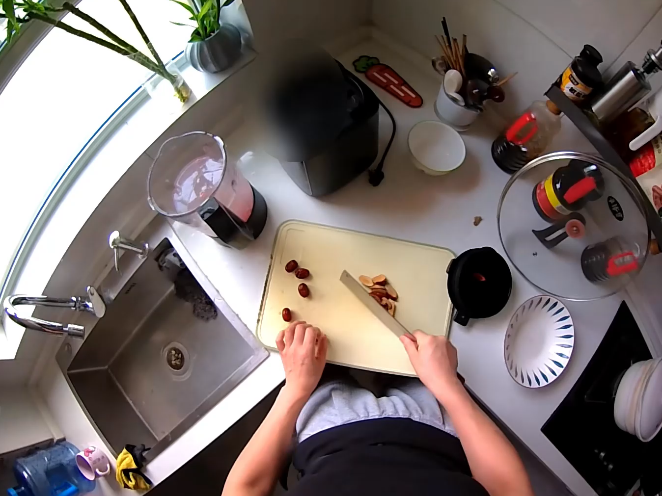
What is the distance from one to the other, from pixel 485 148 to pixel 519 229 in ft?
0.71

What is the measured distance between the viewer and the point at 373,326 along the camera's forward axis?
1.903ft

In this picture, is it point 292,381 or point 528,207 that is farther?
point 528,207

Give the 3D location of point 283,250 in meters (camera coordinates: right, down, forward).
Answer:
(-0.099, 0.005, 0.632)

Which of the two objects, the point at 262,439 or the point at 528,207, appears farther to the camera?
the point at 528,207

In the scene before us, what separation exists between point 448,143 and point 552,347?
0.52 meters

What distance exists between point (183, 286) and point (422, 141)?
0.75 metres

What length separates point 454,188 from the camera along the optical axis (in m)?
0.63

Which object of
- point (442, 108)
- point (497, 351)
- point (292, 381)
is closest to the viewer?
point (292, 381)

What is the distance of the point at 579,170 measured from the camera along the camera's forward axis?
0.45 meters

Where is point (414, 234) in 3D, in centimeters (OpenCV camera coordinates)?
(17.4, -2.9, 61.8)

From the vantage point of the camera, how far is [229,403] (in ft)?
1.93

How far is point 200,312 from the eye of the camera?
0.80m

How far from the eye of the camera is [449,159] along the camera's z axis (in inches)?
23.56

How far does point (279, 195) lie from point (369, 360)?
15.78 inches

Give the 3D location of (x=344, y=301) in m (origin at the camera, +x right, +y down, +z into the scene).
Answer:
(0.026, 0.107, 0.596)

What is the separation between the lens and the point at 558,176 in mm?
519

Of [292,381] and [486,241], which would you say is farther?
[486,241]

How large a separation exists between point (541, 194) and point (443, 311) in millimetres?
378

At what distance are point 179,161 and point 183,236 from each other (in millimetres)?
186

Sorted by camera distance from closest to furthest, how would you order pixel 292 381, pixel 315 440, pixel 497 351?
pixel 315 440 < pixel 292 381 < pixel 497 351

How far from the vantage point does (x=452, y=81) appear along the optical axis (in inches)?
21.19

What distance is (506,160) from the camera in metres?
0.61
